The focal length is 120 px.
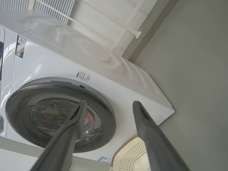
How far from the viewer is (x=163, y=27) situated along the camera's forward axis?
3.216ft

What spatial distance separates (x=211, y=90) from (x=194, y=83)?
0.084m

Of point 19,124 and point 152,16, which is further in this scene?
point 152,16

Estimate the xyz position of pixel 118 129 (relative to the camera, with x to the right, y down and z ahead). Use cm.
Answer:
(2.2, 22.0, 59.3)

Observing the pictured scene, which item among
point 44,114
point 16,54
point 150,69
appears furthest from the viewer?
point 150,69

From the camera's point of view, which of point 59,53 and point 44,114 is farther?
point 44,114

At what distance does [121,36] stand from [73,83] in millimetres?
878

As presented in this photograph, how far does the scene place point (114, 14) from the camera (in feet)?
3.574

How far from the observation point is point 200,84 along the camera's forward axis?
53.2 cm

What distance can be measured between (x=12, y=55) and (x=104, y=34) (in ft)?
3.145

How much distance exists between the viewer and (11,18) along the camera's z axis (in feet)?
1.226

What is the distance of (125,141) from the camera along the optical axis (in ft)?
2.160

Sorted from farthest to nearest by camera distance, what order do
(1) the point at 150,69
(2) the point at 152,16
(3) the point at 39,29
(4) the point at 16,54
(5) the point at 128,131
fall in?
(2) the point at 152,16 → (1) the point at 150,69 → (5) the point at 128,131 → (3) the point at 39,29 → (4) the point at 16,54

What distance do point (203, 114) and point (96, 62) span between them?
18.50 inches

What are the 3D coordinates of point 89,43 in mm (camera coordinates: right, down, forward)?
(-135, -227, 624)

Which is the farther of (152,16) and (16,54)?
(152,16)

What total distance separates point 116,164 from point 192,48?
0.738 meters

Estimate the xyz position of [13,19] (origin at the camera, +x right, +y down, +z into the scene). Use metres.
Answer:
(-0.361, -0.240, 0.383)

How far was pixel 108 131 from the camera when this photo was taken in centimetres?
52.8

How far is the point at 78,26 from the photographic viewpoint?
112.3 centimetres

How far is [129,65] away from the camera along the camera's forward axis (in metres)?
0.711

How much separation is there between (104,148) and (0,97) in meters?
0.573

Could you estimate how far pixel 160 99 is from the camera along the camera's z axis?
1.791 ft
